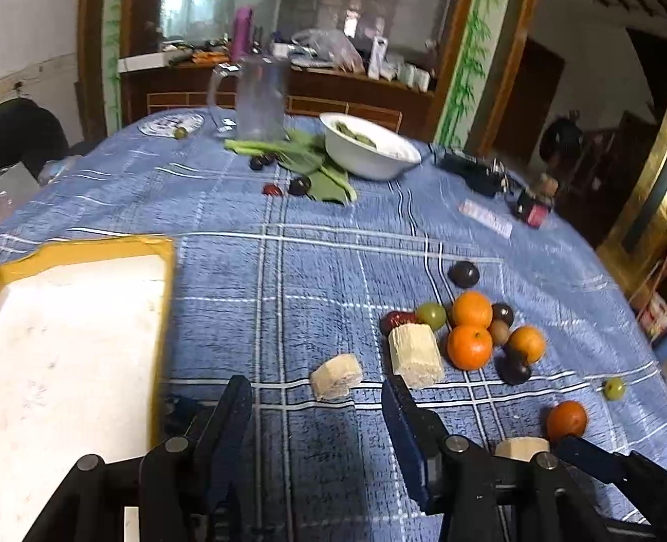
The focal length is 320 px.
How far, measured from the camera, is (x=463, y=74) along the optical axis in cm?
103.6

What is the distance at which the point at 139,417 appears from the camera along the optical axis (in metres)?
0.140

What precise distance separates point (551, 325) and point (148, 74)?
1.363 metres

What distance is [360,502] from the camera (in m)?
0.132

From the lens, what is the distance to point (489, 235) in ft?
1.249

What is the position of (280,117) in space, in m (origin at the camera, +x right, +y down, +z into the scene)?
(-0.077, -0.235, 0.437)

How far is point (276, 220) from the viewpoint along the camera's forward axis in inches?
11.87

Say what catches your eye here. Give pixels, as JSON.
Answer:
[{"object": "yellow-rimmed foam box", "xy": [47, 365]}]

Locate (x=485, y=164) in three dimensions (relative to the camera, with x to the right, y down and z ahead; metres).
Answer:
(0.259, -0.185, 0.472)

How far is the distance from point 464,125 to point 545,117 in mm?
3900

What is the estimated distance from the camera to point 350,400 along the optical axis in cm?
17.9

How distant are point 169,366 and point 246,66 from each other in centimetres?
40.5

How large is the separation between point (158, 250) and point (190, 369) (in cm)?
8.7

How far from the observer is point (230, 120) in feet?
1.451

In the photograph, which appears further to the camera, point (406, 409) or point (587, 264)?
point (587, 264)

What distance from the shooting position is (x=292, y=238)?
0.285 meters

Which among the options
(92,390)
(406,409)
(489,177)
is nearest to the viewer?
(406,409)

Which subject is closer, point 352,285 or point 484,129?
point 352,285
